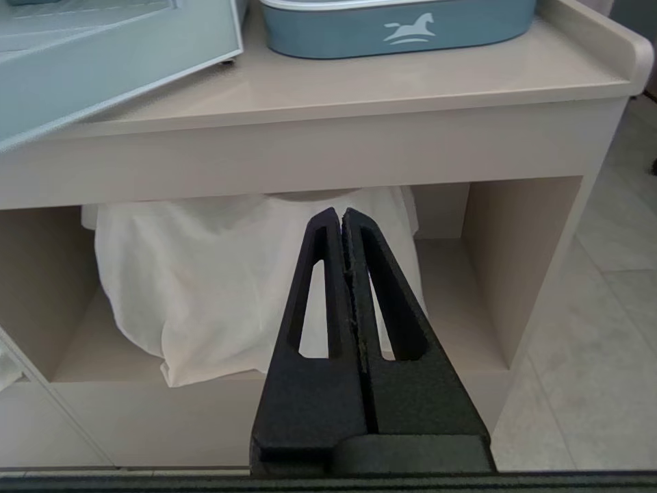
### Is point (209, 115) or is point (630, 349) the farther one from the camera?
point (630, 349)

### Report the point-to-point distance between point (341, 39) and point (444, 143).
16.9 centimetres

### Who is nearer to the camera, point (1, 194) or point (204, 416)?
point (1, 194)

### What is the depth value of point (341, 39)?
50.5 centimetres

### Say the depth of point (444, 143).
46.5 centimetres

